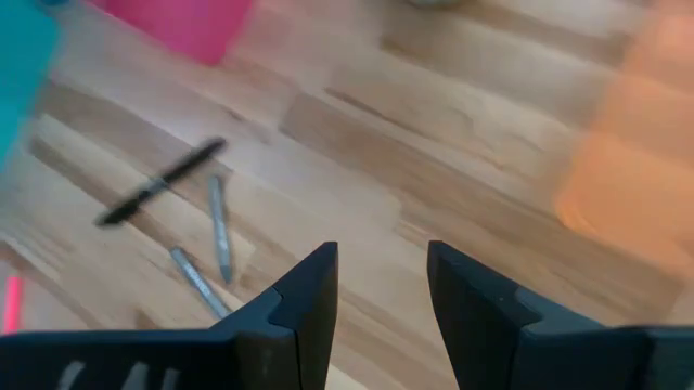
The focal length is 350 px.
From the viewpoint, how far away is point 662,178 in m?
0.212

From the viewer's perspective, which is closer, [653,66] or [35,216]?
[653,66]

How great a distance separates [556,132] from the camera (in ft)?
0.758

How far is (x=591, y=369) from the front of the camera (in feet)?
0.143

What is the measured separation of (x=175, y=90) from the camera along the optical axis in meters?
0.318

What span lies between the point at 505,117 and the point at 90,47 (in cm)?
39.9

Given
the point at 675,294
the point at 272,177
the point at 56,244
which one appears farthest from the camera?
the point at 56,244

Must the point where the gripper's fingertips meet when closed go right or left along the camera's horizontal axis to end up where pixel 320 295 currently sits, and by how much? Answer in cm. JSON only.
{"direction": "left", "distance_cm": 1.8}

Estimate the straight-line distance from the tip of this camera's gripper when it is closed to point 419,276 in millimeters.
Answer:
144

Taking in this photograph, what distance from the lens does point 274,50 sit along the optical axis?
0.967ft

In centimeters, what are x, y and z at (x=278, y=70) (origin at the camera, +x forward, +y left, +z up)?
(29.2, 6.3, 10.4)

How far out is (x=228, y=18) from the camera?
12.19 inches

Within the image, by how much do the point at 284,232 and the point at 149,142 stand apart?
0.160 metres

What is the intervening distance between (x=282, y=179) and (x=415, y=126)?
11.1 centimetres

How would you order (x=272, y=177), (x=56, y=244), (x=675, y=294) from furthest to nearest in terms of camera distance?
(x=56, y=244) → (x=272, y=177) → (x=675, y=294)

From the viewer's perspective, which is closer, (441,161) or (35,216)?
(441,161)

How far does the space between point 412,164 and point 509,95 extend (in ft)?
0.264

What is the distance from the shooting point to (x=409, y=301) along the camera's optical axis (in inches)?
9.60

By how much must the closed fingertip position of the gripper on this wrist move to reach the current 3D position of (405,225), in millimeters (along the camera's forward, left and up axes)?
(141, -26, -3)

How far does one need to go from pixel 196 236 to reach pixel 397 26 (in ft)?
0.769

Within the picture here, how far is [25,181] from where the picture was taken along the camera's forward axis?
0.353m

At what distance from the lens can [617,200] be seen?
21.7 cm

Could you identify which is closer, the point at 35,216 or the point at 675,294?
the point at 675,294

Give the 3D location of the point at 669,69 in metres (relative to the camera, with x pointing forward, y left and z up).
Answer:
(0.217, -0.197, 0.079)

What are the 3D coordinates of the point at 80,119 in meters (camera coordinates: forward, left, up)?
(0.344, 0.270, 0.075)

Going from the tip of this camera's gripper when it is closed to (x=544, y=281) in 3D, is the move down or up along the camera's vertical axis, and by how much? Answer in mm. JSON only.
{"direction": "down", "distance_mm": 36}

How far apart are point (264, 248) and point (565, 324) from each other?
24.3 centimetres
